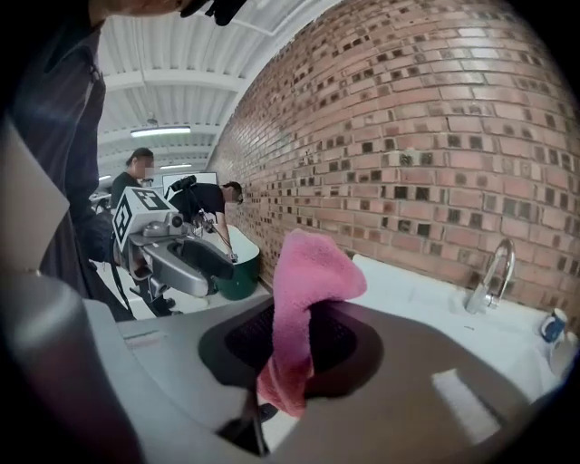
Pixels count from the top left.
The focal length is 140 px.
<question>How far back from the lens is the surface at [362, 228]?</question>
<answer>0.562 m, roughly.</answer>
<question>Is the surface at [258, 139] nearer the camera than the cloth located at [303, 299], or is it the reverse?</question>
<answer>Closer: the cloth located at [303, 299]</answer>
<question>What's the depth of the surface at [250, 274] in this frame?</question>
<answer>Maybe 1.366 m.</answer>
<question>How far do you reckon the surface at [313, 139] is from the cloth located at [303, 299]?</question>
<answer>0.825 m or so.</answer>
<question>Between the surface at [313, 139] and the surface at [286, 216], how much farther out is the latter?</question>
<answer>Around 0.316 m deeper.</answer>
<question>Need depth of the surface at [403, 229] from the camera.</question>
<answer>About 0.427 m from the camera.</answer>
